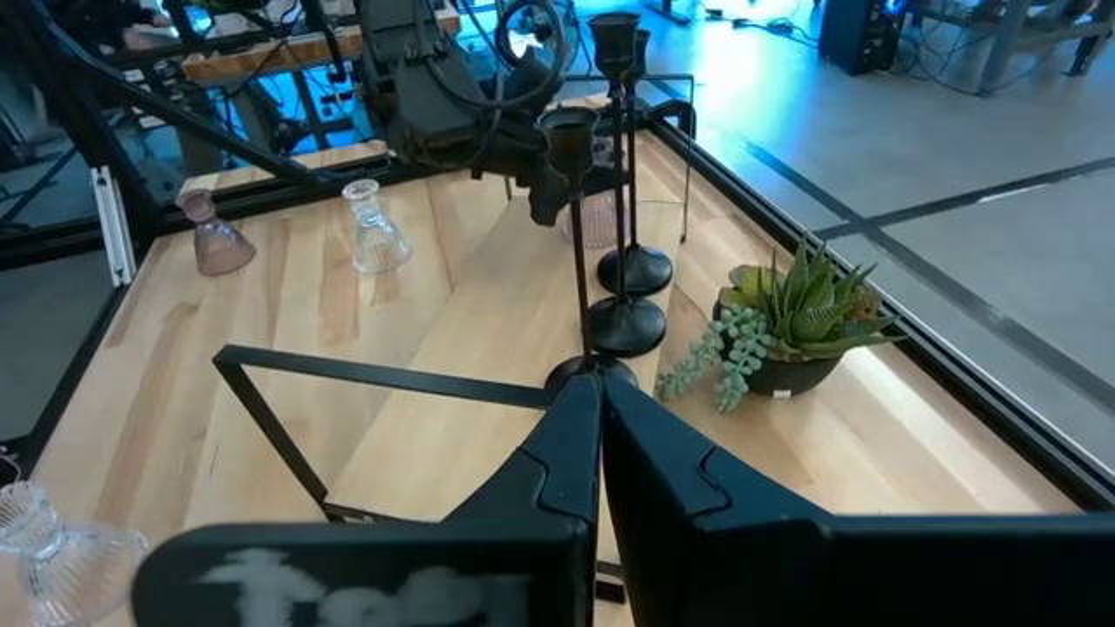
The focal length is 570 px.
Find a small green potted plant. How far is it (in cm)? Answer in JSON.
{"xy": [795, 316], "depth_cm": 39.4}
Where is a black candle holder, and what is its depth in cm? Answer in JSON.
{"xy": [567, 124], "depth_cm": 36.7}
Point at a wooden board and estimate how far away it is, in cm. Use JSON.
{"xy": [161, 464], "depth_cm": 46.1}
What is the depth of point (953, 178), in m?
2.261
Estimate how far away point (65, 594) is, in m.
0.381
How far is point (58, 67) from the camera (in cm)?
63.0
